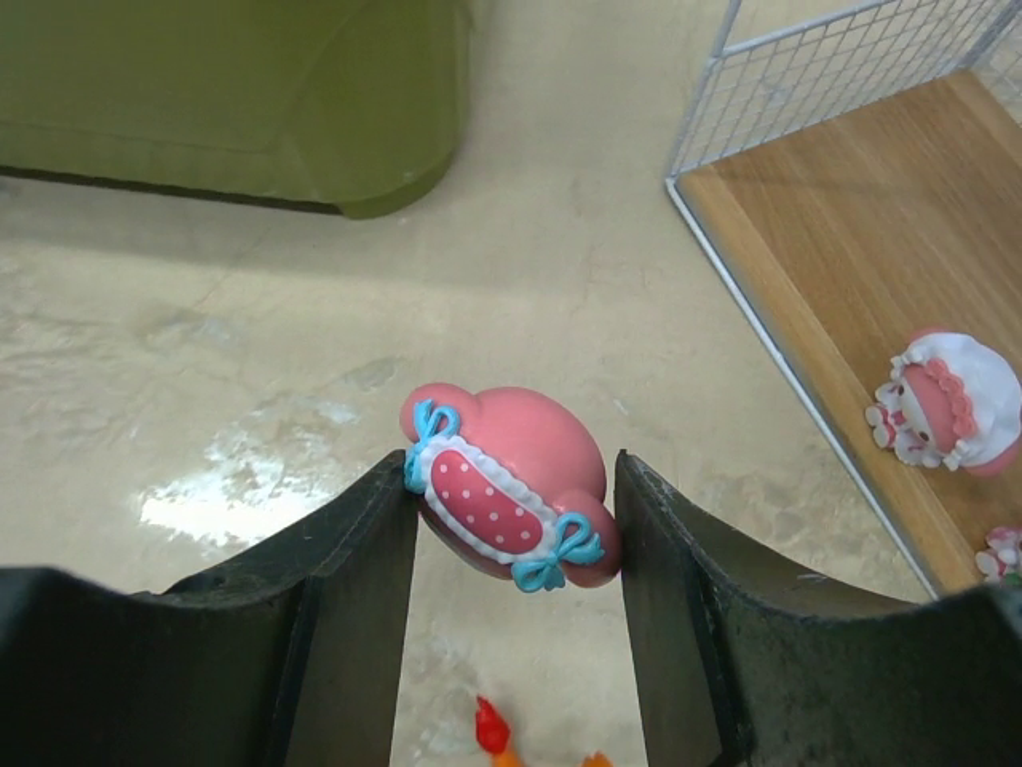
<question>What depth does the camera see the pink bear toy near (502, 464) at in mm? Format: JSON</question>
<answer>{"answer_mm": 120}</answer>
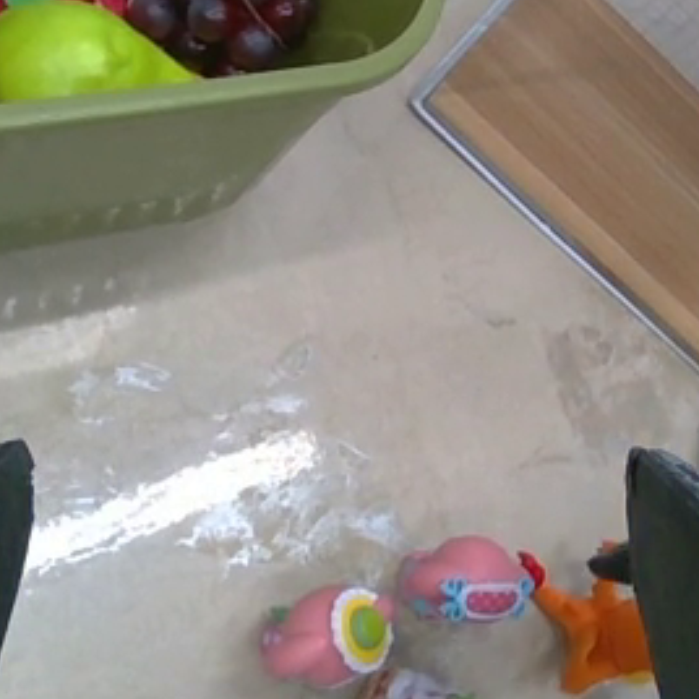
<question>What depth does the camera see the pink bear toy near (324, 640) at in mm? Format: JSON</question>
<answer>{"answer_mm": 396}</answer>
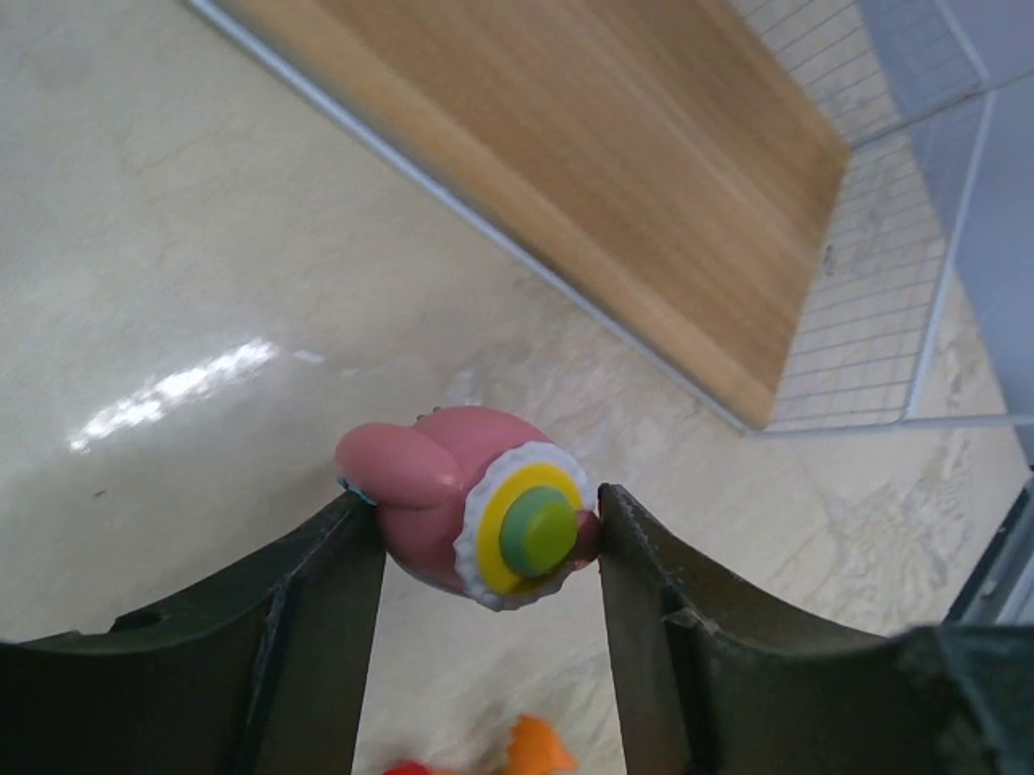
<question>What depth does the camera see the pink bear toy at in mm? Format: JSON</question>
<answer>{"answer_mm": 114}</answer>
